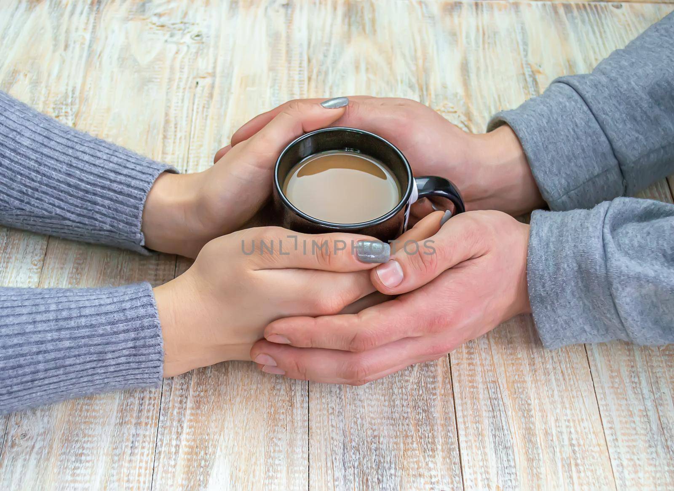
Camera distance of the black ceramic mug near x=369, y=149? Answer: 16.3 inches.
